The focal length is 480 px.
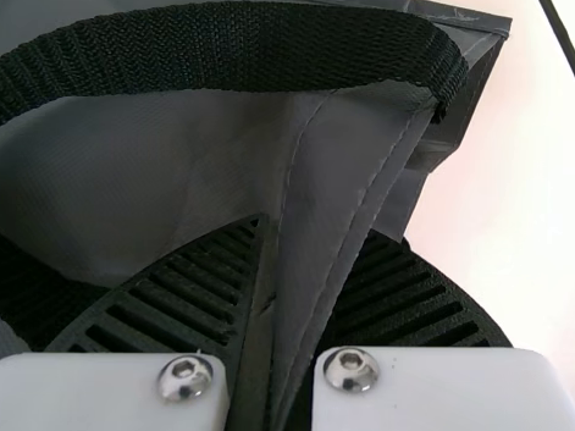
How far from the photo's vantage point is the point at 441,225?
40.0 cm

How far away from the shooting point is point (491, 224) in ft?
1.352

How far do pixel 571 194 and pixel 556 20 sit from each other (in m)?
0.197

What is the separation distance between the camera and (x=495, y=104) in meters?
0.437

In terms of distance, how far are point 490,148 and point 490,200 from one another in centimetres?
5.1

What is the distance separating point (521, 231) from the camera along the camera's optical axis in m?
0.419

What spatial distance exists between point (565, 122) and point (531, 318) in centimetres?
20.3

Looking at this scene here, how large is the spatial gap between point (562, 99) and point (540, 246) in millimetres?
161

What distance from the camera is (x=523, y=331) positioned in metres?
0.400

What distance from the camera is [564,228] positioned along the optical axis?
431mm

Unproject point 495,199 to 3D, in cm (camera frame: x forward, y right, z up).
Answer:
(41.8, 18.8, 1.4)

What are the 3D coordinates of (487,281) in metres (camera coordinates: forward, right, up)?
(0.401, 0.173, -0.057)

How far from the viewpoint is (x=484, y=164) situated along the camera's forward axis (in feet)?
1.383

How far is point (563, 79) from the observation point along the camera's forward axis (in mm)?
465
